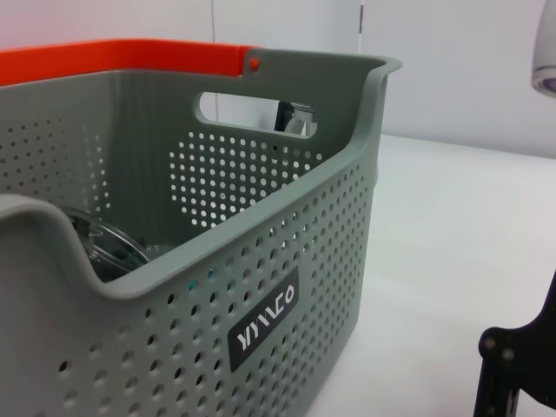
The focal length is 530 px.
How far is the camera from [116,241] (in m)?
0.370

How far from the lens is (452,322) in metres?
0.410

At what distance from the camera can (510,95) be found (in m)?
0.829

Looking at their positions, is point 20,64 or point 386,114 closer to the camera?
point 20,64

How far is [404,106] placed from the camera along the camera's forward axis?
0.908 meters

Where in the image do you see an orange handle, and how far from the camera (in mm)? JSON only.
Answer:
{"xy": [130, 59], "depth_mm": 438}

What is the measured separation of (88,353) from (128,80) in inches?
13.20

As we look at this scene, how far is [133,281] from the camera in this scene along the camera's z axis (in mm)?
152

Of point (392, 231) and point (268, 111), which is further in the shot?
point (268, 111)

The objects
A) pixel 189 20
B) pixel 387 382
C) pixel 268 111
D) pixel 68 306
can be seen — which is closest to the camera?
pixel 68 306

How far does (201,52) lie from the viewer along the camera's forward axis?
421mm

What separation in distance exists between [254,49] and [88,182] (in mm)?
173

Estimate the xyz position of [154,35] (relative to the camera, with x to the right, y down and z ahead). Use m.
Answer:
(-0.111, -0.166, 0.500)

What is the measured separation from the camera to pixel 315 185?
234mm

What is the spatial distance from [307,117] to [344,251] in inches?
13.21

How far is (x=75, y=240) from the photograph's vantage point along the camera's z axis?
0.419ft

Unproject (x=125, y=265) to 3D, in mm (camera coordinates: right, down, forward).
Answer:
(-85, 31, 309)

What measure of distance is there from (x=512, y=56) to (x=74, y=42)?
0.661m
